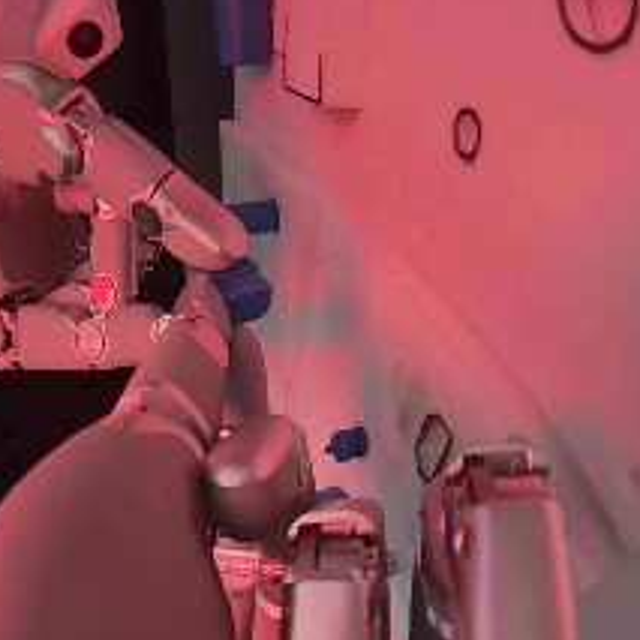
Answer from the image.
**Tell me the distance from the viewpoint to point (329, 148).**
roughly 8.1 in

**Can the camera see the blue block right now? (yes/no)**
yes

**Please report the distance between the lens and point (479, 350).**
roughly 5.1 in

